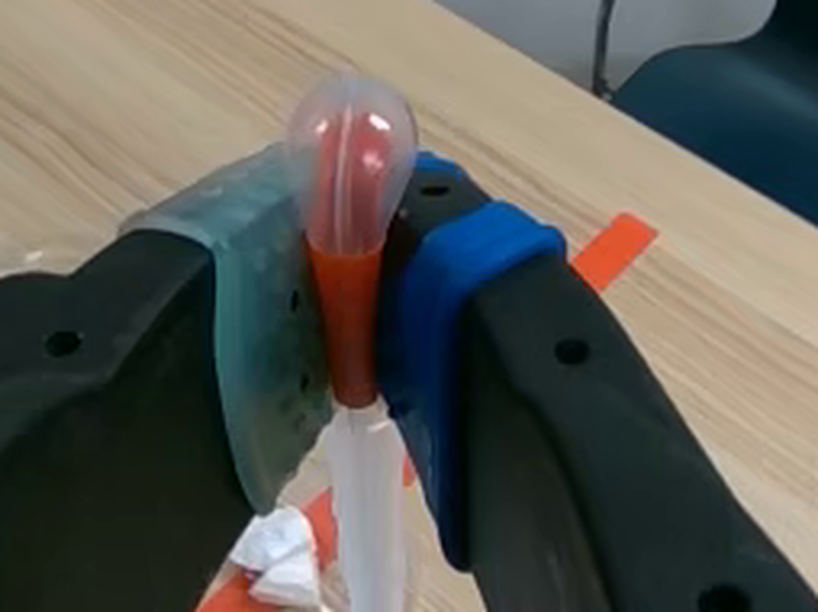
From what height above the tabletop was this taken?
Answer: 382 millimeters
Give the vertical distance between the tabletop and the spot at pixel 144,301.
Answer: 309 millimeters
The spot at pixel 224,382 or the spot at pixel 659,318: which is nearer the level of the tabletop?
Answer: the spot at pixel 659,318
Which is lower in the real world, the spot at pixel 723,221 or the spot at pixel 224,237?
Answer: the spot at pixel 723,221
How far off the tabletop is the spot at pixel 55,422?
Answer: 313 millimeters
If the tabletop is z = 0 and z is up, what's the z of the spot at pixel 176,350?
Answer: 306 millimeters
